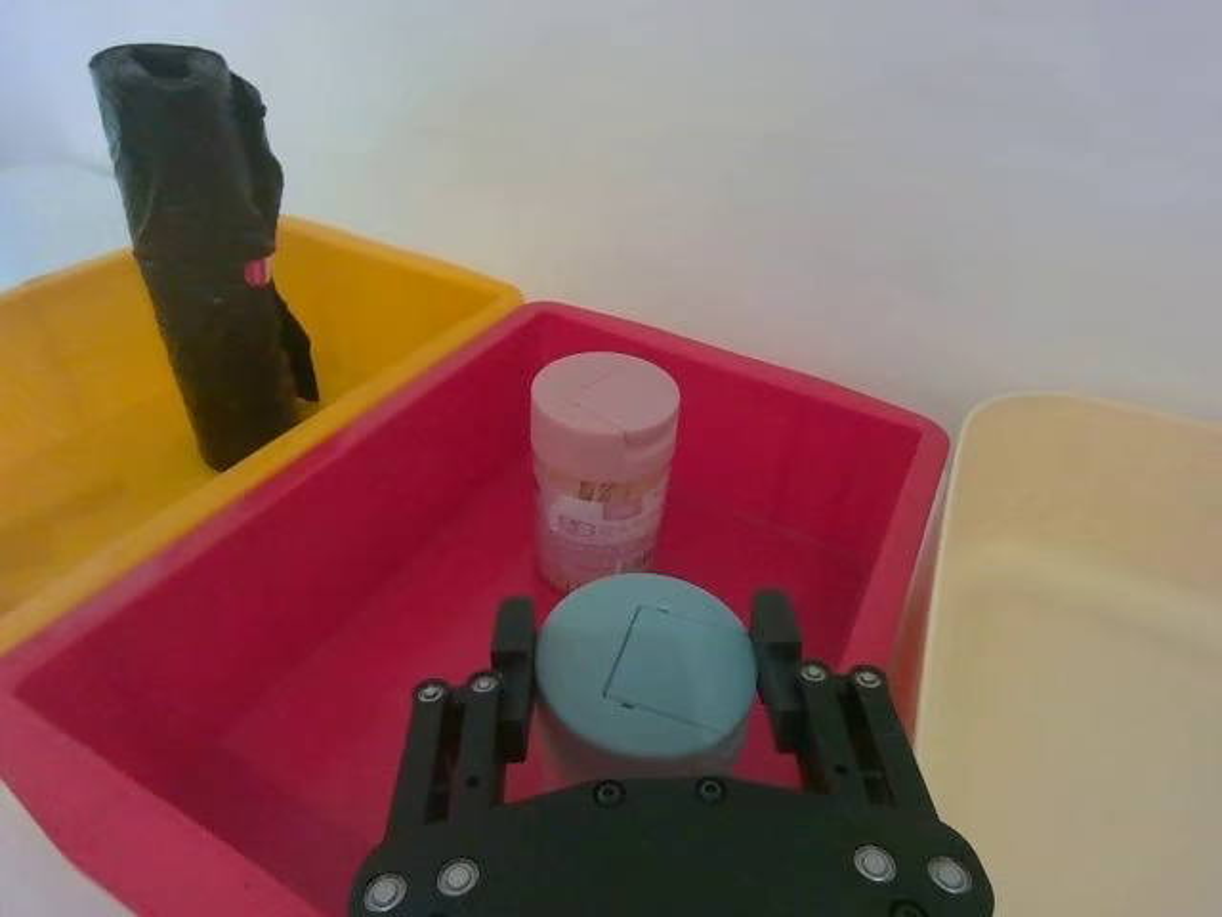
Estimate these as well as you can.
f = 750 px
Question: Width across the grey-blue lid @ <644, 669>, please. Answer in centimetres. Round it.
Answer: 5

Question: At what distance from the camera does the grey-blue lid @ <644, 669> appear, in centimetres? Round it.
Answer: 16

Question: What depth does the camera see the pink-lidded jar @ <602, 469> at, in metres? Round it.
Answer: 0.24

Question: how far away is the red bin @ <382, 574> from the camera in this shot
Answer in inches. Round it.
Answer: 11

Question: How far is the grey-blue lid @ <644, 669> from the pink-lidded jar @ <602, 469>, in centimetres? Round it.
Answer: 9

